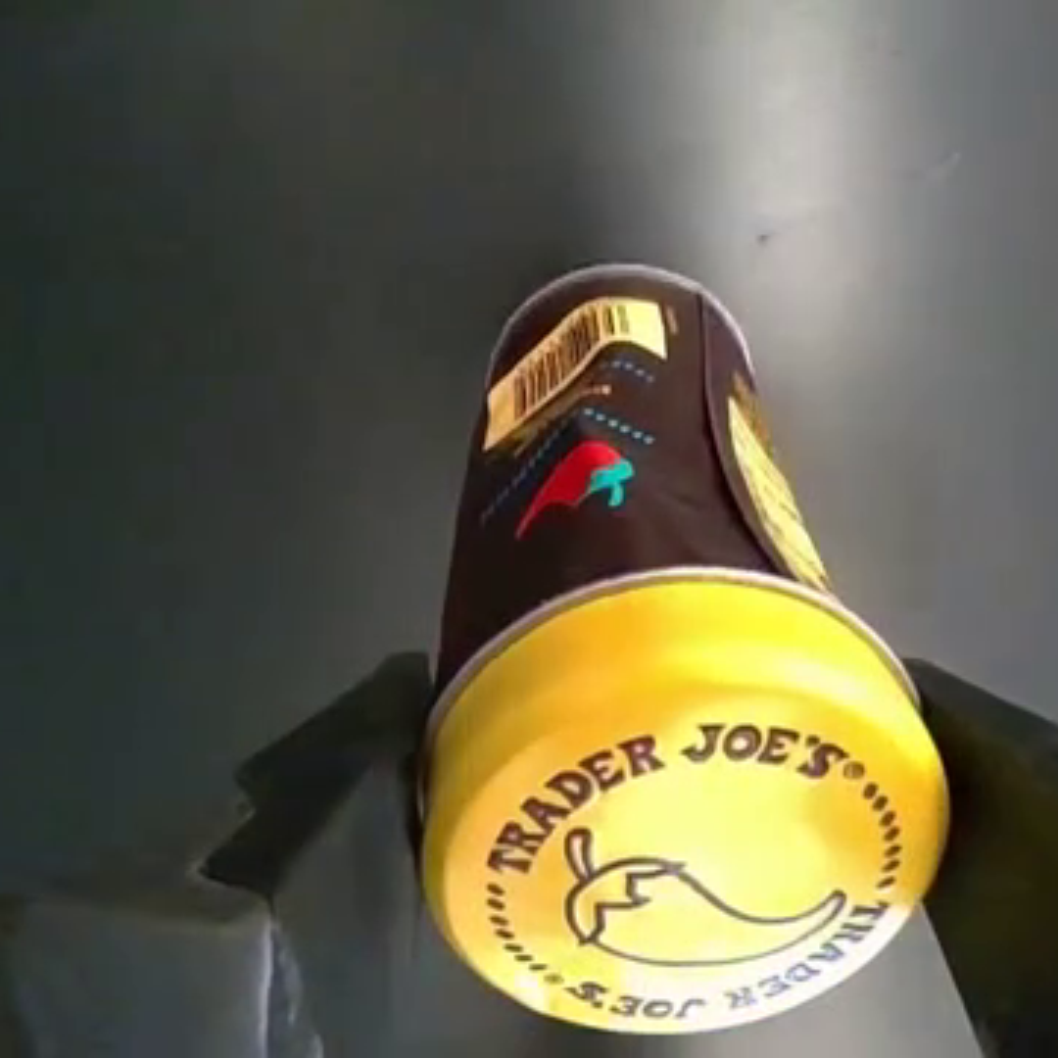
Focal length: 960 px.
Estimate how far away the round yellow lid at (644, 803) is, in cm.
8.4
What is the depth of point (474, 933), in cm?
8.7
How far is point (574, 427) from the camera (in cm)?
11.7
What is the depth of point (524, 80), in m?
0.18
